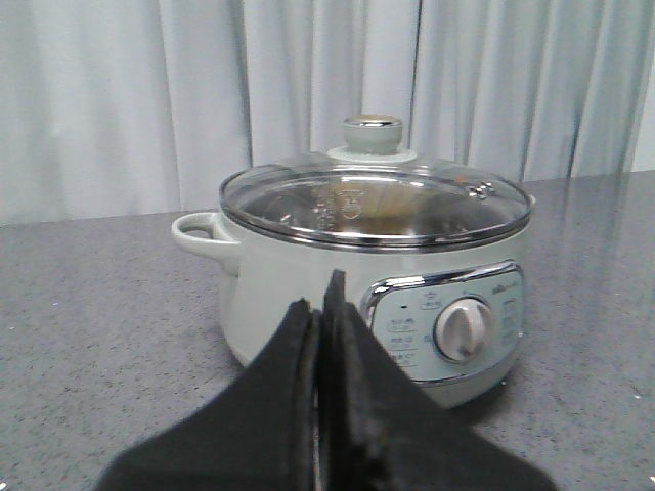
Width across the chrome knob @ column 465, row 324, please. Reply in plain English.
The chrome knob @ column 465, row 324 is roughly 0.039m across.
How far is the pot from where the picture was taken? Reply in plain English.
Looking through the camera, the pot is about 0.296m away.
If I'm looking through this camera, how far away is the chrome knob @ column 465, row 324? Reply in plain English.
Along the camera's viewing axis, the chrome knob @ column 465, row 324 is 0.298m out.
